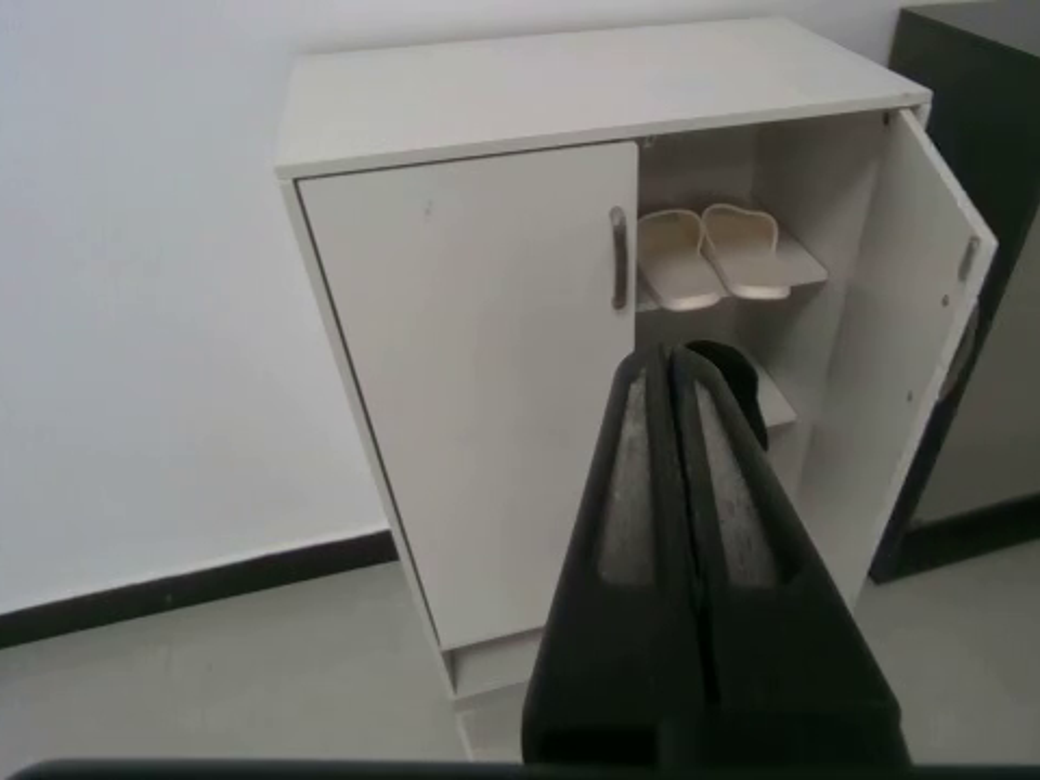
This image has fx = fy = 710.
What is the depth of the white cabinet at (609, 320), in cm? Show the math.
Actual size ≈ 60.5 cm
Edges: (346, 386), (983, 228)
Apparent size = √((983 - 346)² + (386 - 228)²) = 656 px
Depth = focal length × actual size / apparent size = 710 × 60.5 / 656 = 65.5 cm
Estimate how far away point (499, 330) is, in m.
0.68
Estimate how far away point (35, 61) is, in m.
0.72
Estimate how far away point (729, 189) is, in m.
1.02
